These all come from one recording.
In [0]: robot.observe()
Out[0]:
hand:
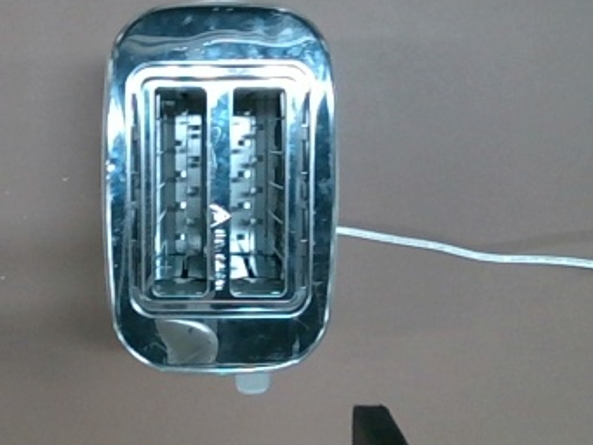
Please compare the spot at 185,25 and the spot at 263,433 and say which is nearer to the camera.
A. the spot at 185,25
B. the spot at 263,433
A. the spot at 185,25
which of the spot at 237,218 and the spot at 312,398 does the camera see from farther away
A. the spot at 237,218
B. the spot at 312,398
B. the spot at 312,398
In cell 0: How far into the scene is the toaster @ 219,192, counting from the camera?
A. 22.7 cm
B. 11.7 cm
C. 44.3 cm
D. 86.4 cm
C. 44.3 cm
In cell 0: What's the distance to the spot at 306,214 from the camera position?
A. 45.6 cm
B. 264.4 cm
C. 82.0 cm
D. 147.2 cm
A. 45.6 cm
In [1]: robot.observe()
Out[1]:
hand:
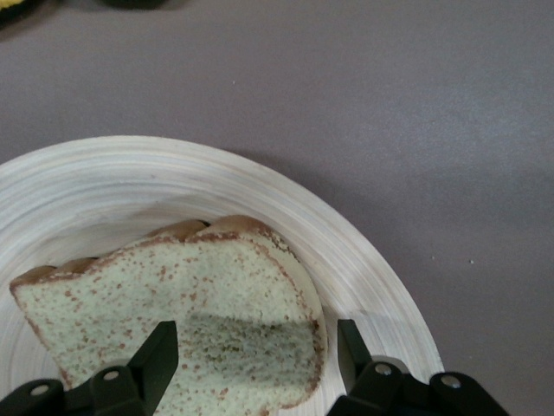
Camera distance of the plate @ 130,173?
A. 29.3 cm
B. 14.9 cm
B. 14.9 cm
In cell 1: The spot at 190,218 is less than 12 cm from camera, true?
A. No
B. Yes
A. No
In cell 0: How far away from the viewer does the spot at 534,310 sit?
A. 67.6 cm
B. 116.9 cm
A. 67.6 cm
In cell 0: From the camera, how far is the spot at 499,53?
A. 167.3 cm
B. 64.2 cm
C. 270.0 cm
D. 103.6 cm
B. 64.2 cm
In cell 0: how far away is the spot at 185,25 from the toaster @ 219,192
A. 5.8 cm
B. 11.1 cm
B. 11.1 cm
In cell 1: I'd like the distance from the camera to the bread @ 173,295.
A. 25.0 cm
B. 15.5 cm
B. 15.5 cm
